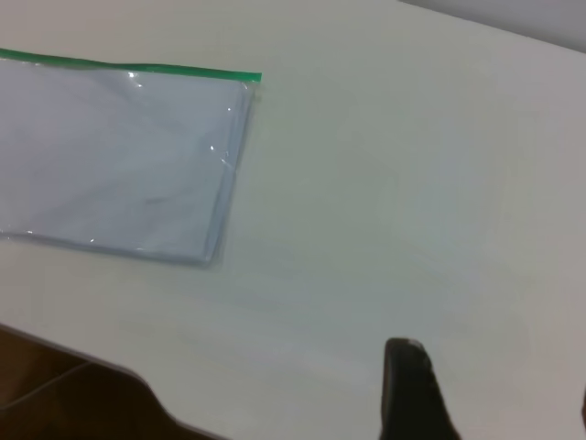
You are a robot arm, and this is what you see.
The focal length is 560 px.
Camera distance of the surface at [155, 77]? Maybe 626mm.
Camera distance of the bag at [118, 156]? Maybe 568mm.
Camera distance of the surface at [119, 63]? Maybe 632mm.
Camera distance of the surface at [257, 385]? Maybe 461mm.
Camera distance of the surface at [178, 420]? Maybe 444mm.
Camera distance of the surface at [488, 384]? Maybe 476mm.
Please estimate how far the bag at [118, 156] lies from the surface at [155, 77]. I'd say 114mm.
